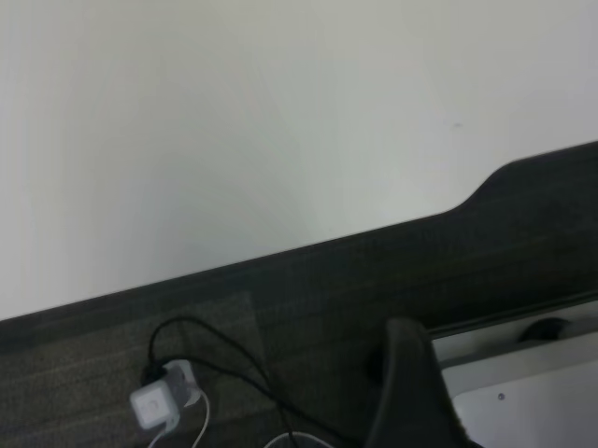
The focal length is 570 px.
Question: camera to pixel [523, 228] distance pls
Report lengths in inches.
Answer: 50.6 inches

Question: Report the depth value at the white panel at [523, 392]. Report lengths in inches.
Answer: 32.0 inches

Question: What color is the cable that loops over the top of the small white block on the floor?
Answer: Black

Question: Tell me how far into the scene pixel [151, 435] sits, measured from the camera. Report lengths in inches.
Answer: 49.4 inches

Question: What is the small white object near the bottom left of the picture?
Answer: A power adapter or plug

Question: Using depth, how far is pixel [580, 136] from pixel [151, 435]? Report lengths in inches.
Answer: 43.7 inches

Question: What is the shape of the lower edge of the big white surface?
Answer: It is mostly straight, with a smooth curved step toward the right.

